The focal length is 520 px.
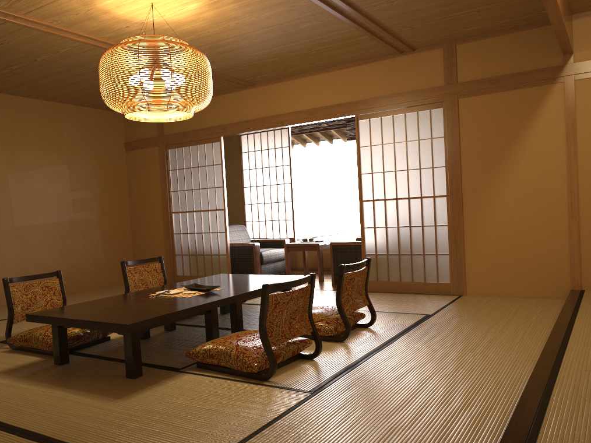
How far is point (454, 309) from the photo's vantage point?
448 centimetres

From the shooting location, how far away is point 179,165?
11016mm

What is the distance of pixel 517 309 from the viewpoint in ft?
14.3

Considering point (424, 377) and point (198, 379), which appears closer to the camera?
point (424, 377)

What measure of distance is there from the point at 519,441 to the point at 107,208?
6.57m

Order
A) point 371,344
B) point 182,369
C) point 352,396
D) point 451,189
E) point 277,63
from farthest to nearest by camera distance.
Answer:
1. point 277,63
2. point 451,189
3. point 371,344
4. point 182,369
5. point 352,396

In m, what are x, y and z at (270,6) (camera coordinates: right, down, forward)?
(-0.19, -1.64, 3.96)

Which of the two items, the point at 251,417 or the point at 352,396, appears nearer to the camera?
the point at 251,417

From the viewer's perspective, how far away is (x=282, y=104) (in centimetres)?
614

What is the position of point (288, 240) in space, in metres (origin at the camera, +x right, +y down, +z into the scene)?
(-0.11, 0.28, 7.60)

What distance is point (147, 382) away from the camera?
296 centimetres

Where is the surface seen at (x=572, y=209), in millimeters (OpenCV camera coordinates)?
(2456, -105, 4586)

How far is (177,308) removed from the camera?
10.8ft

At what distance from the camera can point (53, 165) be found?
6.63 m

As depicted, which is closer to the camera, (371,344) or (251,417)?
(251,417)

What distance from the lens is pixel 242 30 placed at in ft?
14.6

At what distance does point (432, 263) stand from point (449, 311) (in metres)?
3.55

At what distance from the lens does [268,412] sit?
2407mm

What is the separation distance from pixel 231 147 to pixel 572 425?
7406 millimetres

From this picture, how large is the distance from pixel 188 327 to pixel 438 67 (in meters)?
3.45

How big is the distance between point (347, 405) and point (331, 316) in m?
1.36

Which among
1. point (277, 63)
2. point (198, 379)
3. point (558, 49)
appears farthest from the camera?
point (277, 63)

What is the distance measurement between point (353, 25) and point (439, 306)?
2576 millimetres
